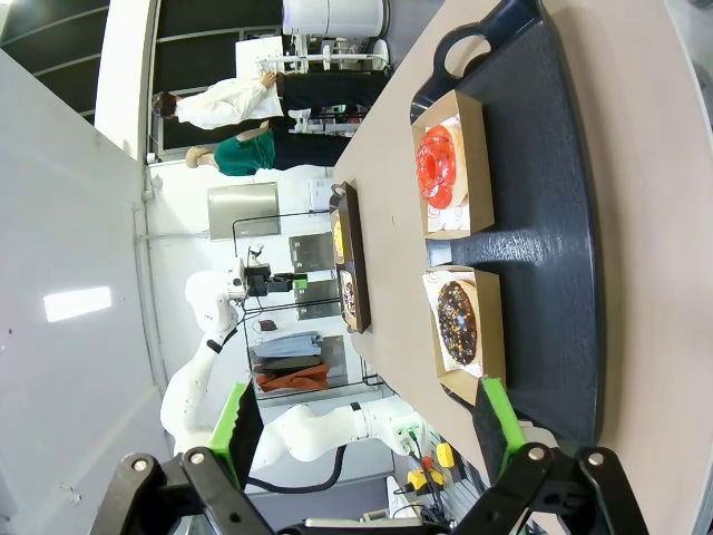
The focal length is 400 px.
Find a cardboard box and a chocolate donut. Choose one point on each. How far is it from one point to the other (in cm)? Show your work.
Cardboard box: at (476, 216), depth ≈ 37.9 cm
Chocolate donut: at (457, 314), depth ≈ 42.4 cm
Offset in the image plane ≈ 9.9 cm
Depth offset = 42.4 - 37.9 = 4.5 cm
Straight-line distance = sqrt(offset in the image plane^2 + depth offset^2) = sqrt(9.9^2 + 4.5^2) = 10.9 cm
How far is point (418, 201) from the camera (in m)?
0.596
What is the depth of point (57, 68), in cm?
326.4
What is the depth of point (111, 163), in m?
3.417
